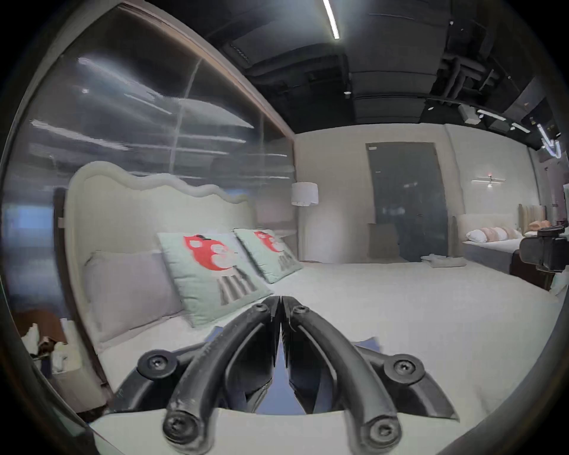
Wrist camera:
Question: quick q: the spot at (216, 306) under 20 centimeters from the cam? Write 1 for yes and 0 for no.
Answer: 0

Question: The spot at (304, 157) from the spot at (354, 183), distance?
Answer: roughly 108 centimeters

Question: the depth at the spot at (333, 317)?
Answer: roughly 50 centimeters

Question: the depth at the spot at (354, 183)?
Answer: roughly 273 centimeters

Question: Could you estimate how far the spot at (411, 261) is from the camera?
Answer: roughly 234 centimeters

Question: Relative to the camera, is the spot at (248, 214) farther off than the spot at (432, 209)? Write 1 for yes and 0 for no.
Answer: 0

